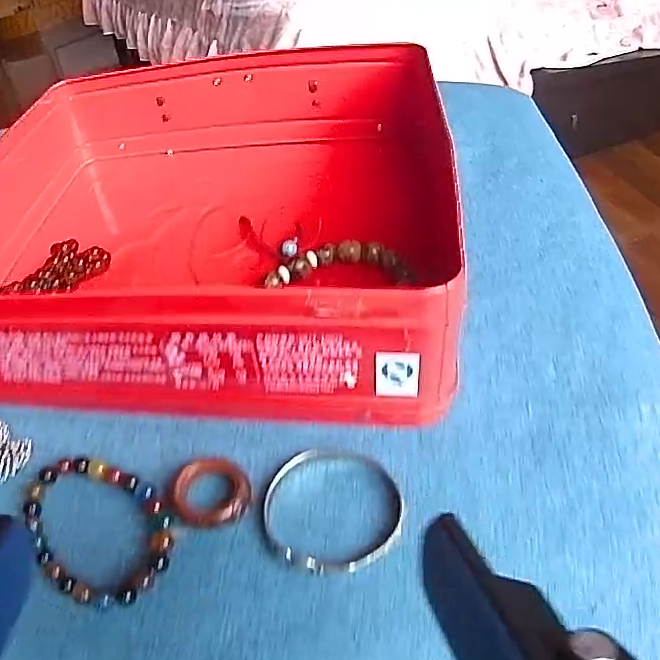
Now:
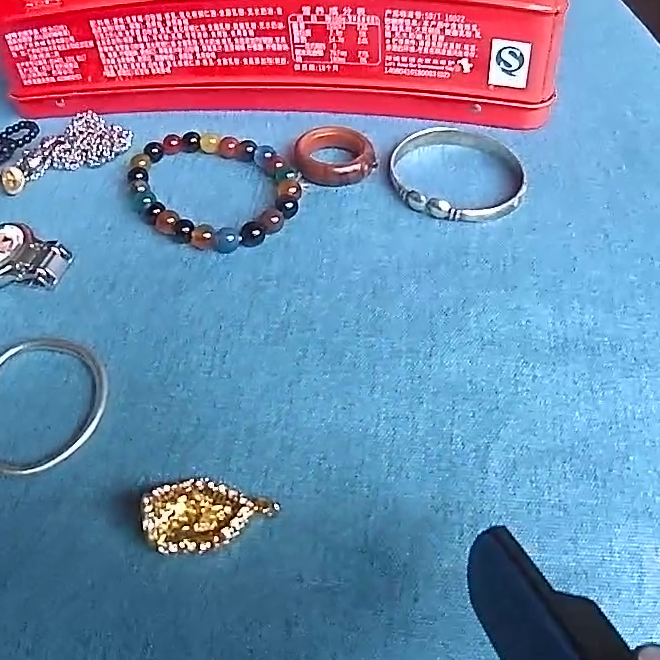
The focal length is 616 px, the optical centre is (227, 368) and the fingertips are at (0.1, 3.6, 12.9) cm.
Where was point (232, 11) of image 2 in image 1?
[106, 336]
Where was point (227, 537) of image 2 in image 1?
out of view
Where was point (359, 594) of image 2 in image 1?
out of view
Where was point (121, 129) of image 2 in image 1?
[20, 442]
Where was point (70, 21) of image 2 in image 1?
out of view
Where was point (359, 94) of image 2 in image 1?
[244, 405]
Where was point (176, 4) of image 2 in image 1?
[53, 326]
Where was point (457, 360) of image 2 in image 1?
out of view
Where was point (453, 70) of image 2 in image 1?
[336, 385]
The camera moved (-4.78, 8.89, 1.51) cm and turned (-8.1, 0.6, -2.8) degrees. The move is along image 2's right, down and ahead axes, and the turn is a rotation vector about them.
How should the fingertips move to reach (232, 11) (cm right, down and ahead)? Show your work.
Match in image 1: (106, 336)
Lens distortion: too large to triangulate
Depth ≈ 20.3 cm
Right of the camera ≈ 0.2 cm
Down from the camera ≈ -13.4 cm
Offset = (right, down, depth) - fingertips = (0.2, -13.4, 20.3) - (0.1, 3.6, 12.9) = (0.1, -17.0, 7.4) cm
Is that point where the fingertips would close? no
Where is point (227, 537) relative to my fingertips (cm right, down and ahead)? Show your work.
Match in image 1: out of view, so can't triangulate
Depth ≈ 14.0 cm
Right of the camera = (x - centre x) × depth / focal length = (227 - 227) × 14.0 / 616 = 0.0 cm
Down from the camera = (y - centre y) × depth / focal length = (537 - 368) × 14.0 / 616 = 3.8 cm
Offset = (right, down, depth) - fingertips = (0.0, 3.8, 14.0) - (0.1, 3.6, 12.9) = (-0.1, 0.2, 1.1) cm
Is that point where the fingertips would close? maybe
